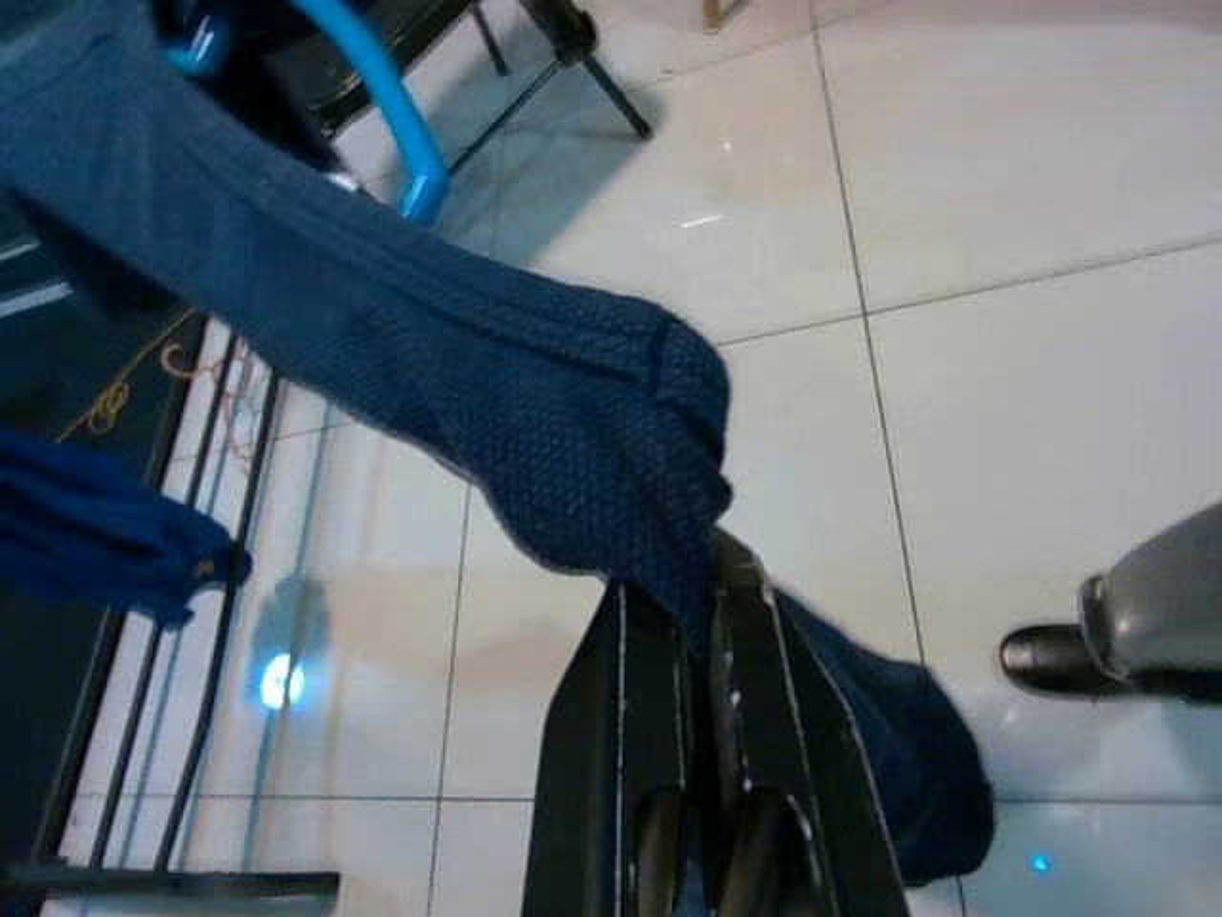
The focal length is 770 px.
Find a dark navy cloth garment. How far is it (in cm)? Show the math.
Pixel: (86, 533)
Edge pixels: (100, 599), (129, 480)
Span in the image = √((129 − 100)² + (599 − 480)²) = 122 px
Physical span ≈ 13.9 cm
Distance = focal length × physical span ÷ span in the image = 770 × 13.9 ÷ 122 = 87.7 cm
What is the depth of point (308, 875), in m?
0.851
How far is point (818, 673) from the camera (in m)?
0.077
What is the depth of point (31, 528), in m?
0.817
